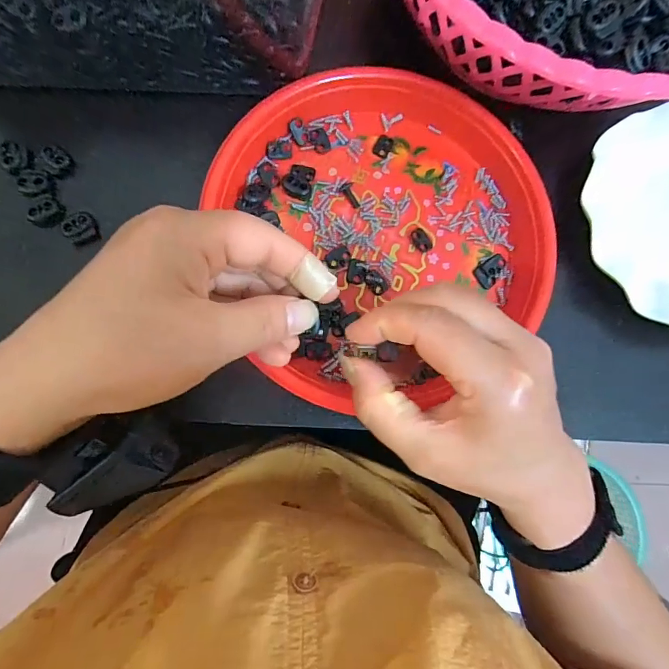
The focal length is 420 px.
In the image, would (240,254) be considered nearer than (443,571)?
Yes

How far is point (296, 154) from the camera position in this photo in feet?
1.000

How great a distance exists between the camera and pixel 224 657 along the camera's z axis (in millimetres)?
171

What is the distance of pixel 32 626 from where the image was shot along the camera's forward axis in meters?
0.175

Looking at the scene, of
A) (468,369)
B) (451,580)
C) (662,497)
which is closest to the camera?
(468,369)

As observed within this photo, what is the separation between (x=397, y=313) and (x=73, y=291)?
0.130 m

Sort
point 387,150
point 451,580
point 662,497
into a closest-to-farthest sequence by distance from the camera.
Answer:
point 451,580 → point 387,150 → point 662,497

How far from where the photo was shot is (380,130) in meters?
0.313

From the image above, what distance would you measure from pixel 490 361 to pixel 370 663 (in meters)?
0.138

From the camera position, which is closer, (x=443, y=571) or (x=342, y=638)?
(x=342, y=638)

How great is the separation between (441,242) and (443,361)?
0.501 ft

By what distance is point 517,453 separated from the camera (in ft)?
0.619

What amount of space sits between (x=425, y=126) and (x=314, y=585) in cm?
30.9

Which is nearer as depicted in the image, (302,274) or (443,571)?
(302,274)

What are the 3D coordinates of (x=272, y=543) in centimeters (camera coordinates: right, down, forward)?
(-3.4, 11.3, 22.9)

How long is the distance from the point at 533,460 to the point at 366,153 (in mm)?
232

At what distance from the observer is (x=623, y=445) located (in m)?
1.375

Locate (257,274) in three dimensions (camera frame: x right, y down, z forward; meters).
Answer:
(-0.039, -0.030, 0.212)

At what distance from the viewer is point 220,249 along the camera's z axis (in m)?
0.172

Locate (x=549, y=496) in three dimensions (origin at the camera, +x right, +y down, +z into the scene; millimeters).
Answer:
(106, 80, 210)

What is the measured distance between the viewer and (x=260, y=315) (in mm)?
183

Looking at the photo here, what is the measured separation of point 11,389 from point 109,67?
229mm

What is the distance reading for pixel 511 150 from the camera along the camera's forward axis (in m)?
0.302
